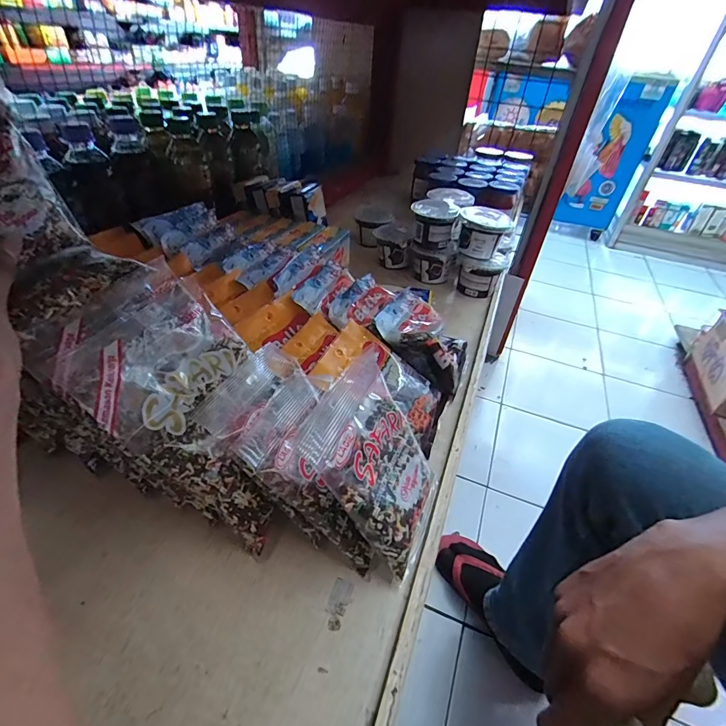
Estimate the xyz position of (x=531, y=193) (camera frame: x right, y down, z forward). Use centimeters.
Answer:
(43.5, -43.7, 100.5)

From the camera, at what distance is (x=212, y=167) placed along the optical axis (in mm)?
568

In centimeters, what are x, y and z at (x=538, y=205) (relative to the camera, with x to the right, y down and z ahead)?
(46.0, -41.2, 102.3)

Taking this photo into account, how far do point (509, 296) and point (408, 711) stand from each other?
993mm

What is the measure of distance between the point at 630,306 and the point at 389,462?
1.788m

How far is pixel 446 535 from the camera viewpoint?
80.2 centimetres

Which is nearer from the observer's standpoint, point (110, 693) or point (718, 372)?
point (110, 693)

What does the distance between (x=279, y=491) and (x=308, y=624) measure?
0.263 feet

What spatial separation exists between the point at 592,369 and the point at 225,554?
1.371 meters

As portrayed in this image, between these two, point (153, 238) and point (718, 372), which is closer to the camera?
point (153, 238)

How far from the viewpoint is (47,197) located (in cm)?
26.5

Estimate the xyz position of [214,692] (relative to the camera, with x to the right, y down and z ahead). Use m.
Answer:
(-0.080, 0.177, 0.210)

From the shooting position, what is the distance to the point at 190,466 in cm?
24.6

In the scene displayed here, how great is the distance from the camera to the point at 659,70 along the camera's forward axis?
5.183ft

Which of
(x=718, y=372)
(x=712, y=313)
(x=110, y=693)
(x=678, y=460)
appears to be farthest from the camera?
(x=712, y=313)

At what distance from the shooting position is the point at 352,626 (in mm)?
238

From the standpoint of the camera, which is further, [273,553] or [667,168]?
[667,168]

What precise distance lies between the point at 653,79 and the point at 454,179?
62.42 inches

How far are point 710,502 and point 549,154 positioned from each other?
99.9cm

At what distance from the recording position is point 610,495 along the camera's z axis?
0.365 m

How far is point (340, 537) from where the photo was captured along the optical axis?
25.4 centimetres

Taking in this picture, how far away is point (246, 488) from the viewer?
26.1cm

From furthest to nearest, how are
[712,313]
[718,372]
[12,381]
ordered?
[712,313], [718,372], [12,381]
